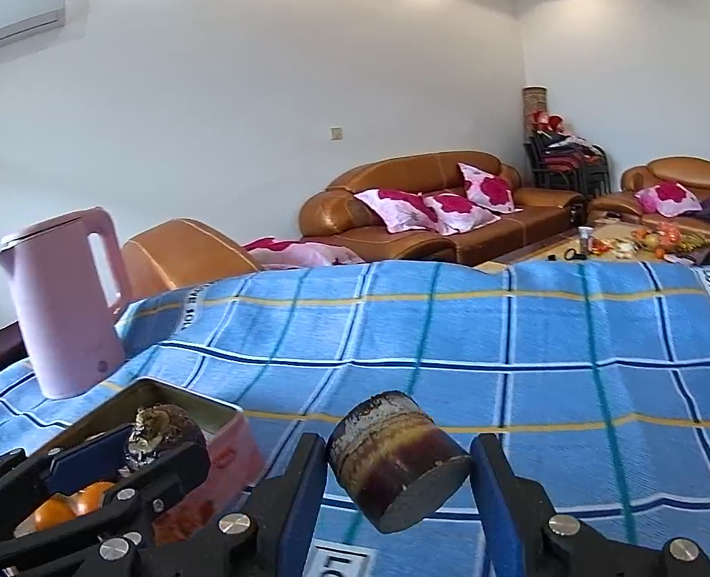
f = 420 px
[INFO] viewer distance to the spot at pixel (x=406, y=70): 3.00m
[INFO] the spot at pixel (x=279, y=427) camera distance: 0.31m
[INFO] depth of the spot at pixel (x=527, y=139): 3.82m
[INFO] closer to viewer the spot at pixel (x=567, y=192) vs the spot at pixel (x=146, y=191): the spot at pixel (x=146, y=191)
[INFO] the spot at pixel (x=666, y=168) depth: 2.76m
